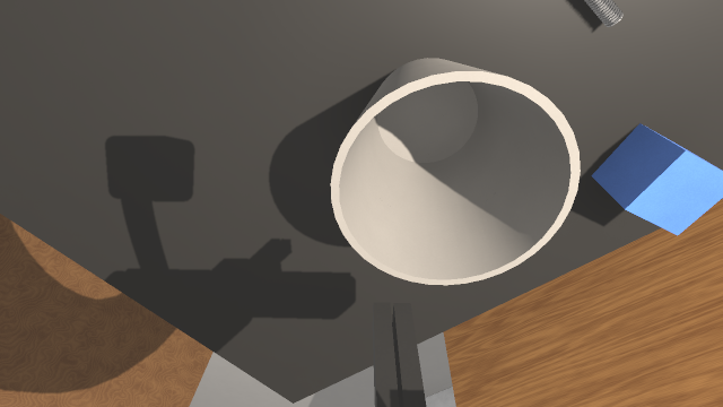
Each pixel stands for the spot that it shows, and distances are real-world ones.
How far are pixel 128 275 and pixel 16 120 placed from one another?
12.2 centimetres

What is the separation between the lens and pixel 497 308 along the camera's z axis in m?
0.73

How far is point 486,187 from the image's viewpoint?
17.9 centimetres

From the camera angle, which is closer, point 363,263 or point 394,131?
point 394,131

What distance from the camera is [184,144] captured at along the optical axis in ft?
0.73

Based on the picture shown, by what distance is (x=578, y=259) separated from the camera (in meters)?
0.25

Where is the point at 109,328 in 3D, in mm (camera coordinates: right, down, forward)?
(-339, 167, 504)

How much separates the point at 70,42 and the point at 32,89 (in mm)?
41

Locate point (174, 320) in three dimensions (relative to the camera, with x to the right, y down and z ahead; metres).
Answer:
(-0.152, 0.095, 0.306)

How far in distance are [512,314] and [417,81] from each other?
682 millimetres

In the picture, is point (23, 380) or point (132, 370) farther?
point (132, 370)

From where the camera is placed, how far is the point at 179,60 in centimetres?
19.7

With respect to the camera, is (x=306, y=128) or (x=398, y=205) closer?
(x=398, y=205)

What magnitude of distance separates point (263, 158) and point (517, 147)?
0.462 ft

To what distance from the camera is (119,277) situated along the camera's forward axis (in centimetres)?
28.3

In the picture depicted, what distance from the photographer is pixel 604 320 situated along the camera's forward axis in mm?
577

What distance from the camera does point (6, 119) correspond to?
0.22m
